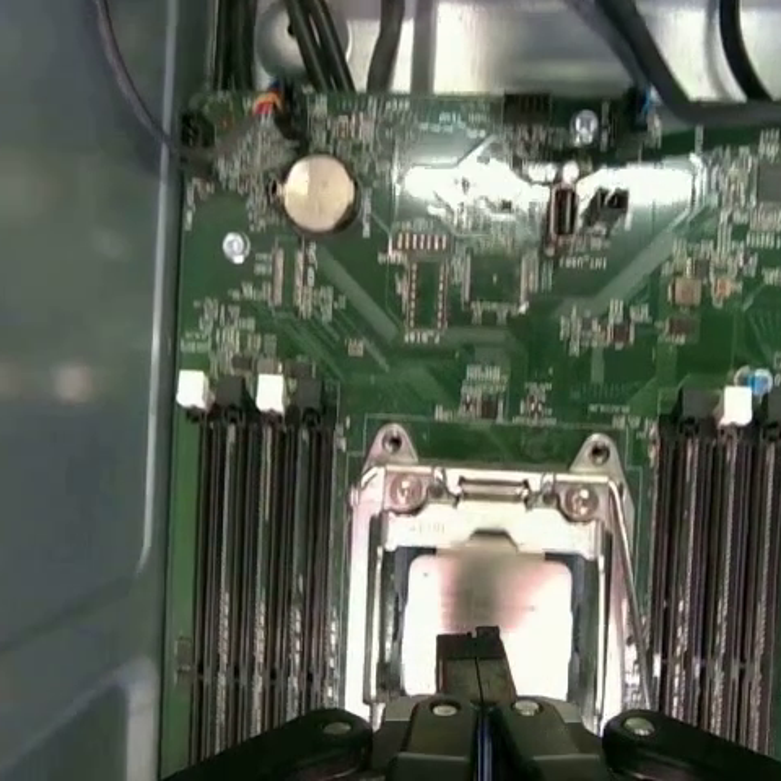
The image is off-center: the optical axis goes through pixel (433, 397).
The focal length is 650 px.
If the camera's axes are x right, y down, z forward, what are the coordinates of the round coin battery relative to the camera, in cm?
[-3.1, -5.4, 17.2]

